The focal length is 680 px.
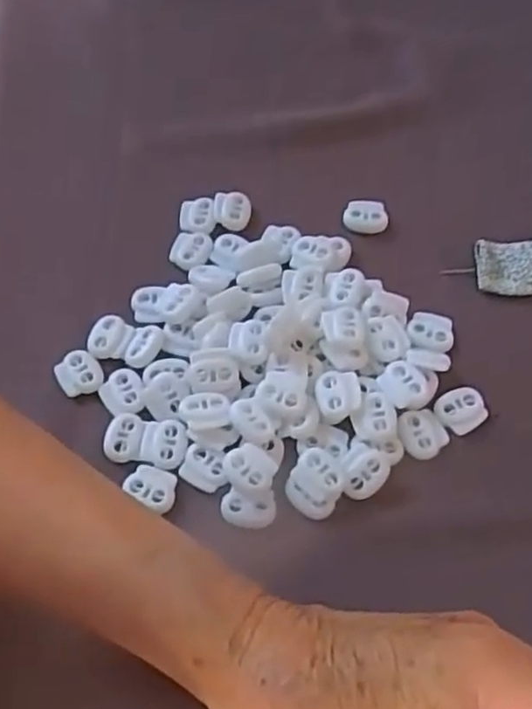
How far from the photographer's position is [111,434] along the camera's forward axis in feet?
0.966

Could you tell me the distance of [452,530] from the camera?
10.89 inches

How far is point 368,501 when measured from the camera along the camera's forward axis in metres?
0.282

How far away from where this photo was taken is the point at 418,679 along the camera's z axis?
18.4 cm

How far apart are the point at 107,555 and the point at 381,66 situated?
0.356m

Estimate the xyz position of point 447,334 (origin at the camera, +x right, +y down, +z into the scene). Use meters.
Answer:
(0.084, -0.009, 0.319)

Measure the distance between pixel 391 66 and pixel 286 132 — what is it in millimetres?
104

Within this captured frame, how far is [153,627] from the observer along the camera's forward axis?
0.208 metres

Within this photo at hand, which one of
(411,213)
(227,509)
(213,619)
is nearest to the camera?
(213,619)

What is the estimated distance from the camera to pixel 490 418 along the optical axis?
0.987 feet

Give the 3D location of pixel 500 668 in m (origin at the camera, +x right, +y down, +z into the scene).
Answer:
(0.064, 0.086, 0.184)

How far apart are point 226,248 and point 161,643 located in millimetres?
198

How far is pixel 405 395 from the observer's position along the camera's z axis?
0.973ft

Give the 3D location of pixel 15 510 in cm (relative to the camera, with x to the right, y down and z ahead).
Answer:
(-8.5, 5.3, 22.9)

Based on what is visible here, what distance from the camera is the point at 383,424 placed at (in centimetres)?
29.0

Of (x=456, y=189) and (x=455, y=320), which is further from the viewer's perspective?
(x=456, y=189)

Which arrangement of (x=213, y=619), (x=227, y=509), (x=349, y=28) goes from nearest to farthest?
(x=213, y=619), (x=227, y=509), (x=349, y=28)

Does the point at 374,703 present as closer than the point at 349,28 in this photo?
Yes

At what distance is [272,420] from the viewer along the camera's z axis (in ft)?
0.956

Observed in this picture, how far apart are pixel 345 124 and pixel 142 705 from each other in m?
0.308

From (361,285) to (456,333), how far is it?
5.0cm

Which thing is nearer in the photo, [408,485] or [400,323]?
[408,485]
